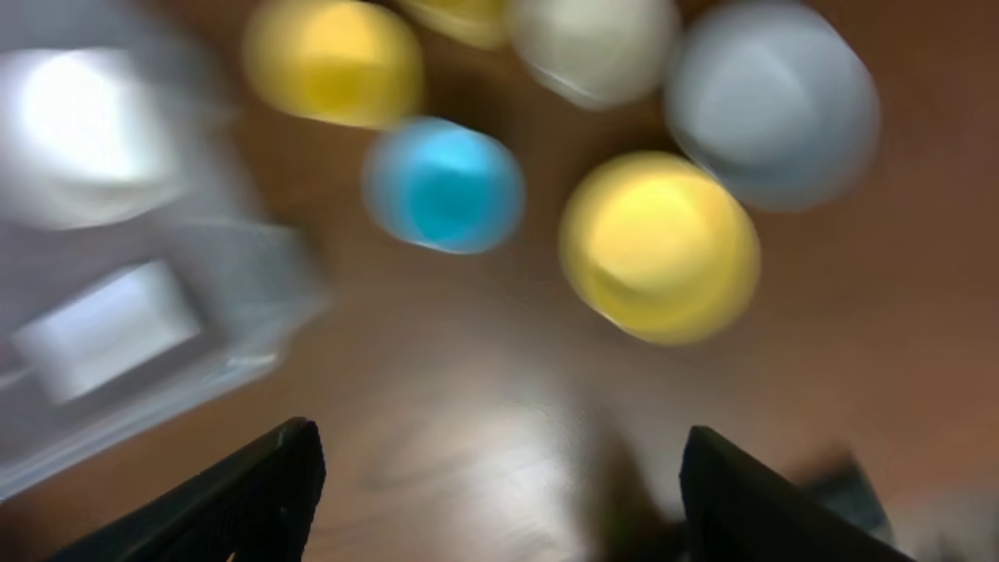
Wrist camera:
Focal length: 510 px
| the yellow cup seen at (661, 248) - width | 158 millimeters |
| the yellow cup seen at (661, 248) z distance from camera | 388 millimeters |
